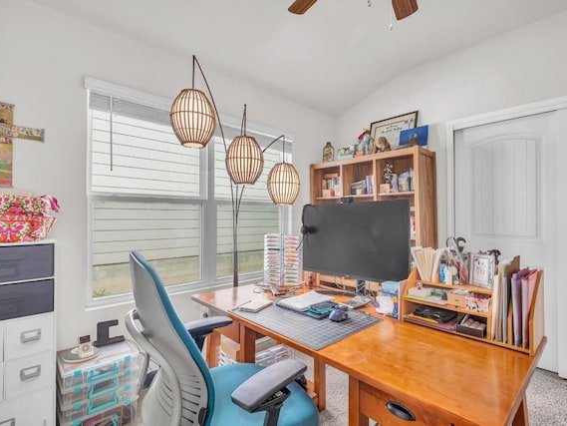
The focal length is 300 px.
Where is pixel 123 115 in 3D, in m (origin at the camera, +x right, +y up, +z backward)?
(-1.14, 0.70, -2.16)

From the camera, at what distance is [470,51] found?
8.32ft

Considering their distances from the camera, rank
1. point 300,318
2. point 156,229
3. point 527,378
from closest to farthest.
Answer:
point 527,378, point 300,318, point 156,229

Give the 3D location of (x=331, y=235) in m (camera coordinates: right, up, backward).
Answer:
(0.30, -0.14, -1.80)

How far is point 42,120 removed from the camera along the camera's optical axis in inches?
72.6

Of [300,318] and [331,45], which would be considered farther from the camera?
[331,45]

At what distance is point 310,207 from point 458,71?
6.56ft

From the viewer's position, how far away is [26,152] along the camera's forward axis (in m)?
1.79

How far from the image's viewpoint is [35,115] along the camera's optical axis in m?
1.82

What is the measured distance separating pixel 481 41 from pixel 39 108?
334 centimetres

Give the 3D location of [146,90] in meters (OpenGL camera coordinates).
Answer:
(-1.00, 0.90, -2.23)

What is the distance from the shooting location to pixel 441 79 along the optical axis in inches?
107

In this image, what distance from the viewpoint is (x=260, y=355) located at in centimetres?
205

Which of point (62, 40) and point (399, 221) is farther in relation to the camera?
point (62, 40)

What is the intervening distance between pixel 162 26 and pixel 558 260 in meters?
3.34

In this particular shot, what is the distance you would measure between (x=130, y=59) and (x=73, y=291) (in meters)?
1.62

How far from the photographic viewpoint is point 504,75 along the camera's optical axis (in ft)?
7.75

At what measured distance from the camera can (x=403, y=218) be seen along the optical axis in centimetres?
148

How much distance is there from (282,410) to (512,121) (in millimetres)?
2730

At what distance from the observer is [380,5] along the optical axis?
82.5 inches

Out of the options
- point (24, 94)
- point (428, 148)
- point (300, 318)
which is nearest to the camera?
point (300, 318)

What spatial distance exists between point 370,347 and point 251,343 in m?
0.65

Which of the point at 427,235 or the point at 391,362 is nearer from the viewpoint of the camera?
the point at 391,362
